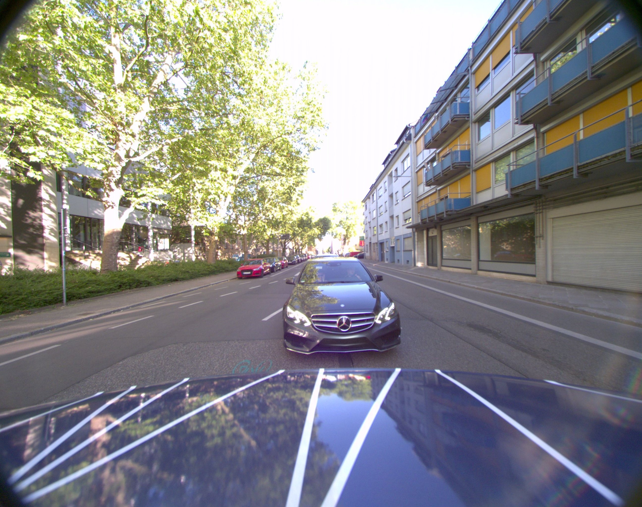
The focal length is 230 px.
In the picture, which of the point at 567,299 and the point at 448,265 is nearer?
the point at 567,299

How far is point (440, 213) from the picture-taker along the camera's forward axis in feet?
45.9

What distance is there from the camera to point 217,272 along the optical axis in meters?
18.2

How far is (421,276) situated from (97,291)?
653 inches

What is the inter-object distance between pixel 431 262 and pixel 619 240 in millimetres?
11806

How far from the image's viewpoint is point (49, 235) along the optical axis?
13716mm

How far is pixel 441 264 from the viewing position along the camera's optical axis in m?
16.9

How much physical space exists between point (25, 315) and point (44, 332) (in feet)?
6.69

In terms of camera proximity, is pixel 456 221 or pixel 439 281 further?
pixel 456 221

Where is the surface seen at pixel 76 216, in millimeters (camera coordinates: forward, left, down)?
(19815, 21579, -3455)

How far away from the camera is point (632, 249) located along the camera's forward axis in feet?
21.0

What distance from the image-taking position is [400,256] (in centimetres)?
2581

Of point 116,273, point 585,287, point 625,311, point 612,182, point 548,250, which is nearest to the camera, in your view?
point 625,311

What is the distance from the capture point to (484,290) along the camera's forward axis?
9157 mm

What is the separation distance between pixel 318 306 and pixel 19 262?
18.8 m

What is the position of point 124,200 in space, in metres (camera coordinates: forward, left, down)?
(10.73, 9.39, -2.64)

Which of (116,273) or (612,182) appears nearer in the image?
(612,182)

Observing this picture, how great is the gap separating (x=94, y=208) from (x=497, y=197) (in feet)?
105

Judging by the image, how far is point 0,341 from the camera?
4982 mm

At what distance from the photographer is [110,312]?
7.30m

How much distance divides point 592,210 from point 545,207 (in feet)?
4.64

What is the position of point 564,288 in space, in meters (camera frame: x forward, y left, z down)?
(8.20, -8.81, 1.17)

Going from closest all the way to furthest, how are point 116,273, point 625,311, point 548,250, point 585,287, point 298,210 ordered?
point 625,311
point 585,287
point 548,250
point 116,273
point 298,210
